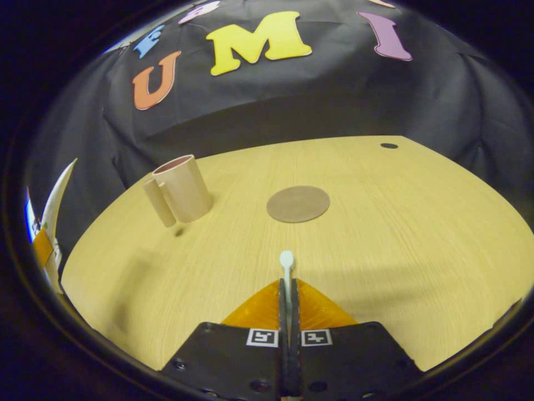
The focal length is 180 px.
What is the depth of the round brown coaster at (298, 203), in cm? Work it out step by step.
Physical size ≈ 9.5 cm
Edges: (266, 204), (329, 204)
Apparent size = 329 − 266 = 63 px
Distance = focal length × physical size / apparent size = 180 × 9.5 / 63 = 27.1 cm
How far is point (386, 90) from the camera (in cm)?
42.0
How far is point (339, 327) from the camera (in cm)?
6.8
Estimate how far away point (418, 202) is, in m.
0.222
